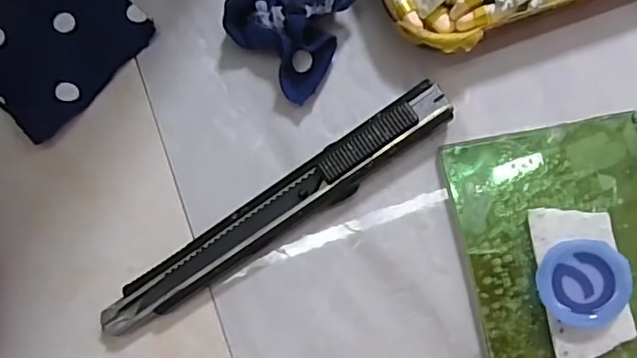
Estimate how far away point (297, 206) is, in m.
0.176
